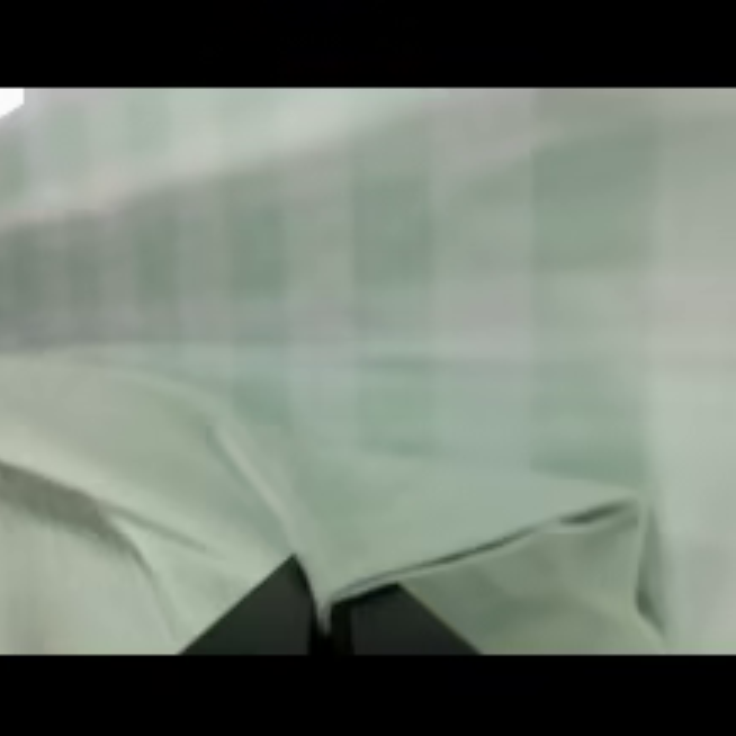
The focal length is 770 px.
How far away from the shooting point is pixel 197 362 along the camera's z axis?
38.5 centimetres

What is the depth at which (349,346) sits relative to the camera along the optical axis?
306 millimetres

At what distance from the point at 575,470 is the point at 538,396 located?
27mm

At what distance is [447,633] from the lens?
13.8 cm

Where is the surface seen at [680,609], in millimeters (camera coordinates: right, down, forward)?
(94, 73, 238)

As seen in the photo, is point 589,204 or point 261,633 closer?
point 261,633

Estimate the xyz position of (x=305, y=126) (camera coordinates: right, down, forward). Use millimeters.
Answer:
(-25, -96, 314)

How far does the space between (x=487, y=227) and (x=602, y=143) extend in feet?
0.143

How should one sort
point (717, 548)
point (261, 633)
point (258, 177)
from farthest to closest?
1. point (258, 177)
2. point (717, 548)
3. point (261, 633)

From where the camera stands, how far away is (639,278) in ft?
0.746

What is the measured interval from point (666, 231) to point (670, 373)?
39 millimetres

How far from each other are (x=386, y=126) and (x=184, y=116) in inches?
4.93

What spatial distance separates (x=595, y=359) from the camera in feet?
0.782

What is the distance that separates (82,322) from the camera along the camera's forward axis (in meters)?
0.459

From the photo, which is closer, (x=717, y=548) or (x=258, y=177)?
(x=717, y=548)

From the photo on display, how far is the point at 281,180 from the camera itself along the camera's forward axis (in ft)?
1.067

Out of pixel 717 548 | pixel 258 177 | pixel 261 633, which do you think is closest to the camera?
pixel 261 633

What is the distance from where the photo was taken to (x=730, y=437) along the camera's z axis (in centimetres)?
22.2

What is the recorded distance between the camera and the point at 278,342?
1.098ft

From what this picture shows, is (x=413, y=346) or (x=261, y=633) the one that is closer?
(x=261, y=633)

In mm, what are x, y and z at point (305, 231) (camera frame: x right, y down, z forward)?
(-26, -56, 319)

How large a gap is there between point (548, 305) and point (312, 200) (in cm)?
11.4

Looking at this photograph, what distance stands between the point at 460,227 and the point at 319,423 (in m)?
0.109
